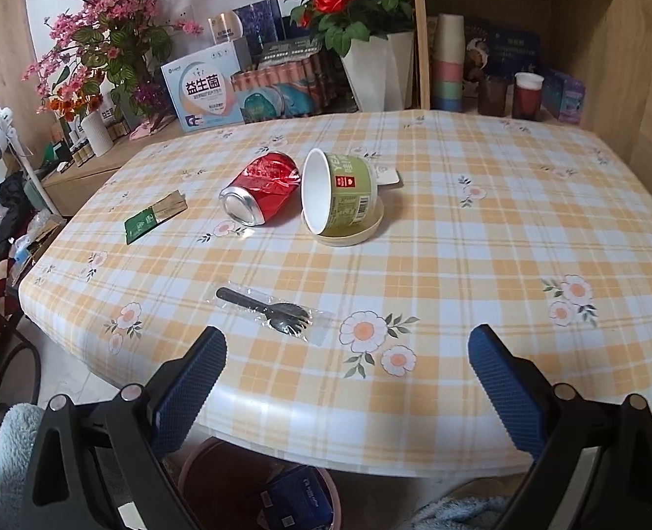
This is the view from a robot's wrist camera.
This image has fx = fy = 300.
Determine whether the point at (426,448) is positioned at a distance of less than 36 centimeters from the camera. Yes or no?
Yes
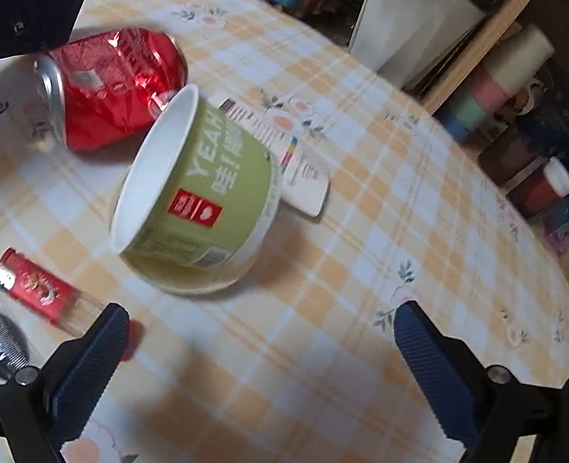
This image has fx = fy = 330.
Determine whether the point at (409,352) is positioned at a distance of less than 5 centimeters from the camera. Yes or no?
No
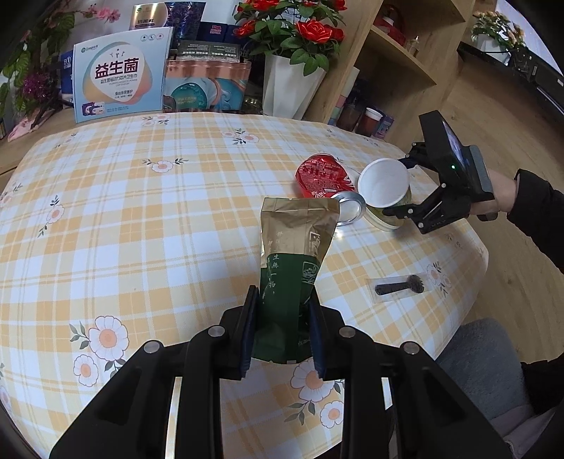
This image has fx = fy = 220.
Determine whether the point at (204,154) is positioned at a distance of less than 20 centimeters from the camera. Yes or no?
No
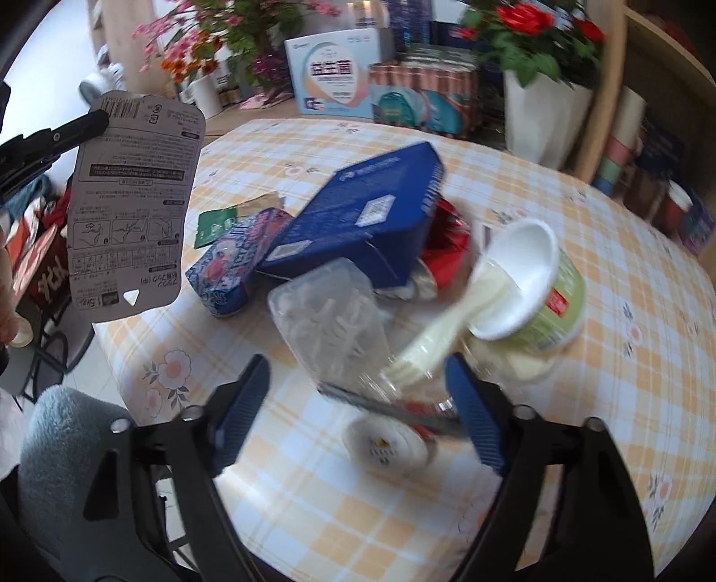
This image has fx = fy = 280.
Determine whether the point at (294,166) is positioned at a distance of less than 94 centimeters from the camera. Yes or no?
Yes
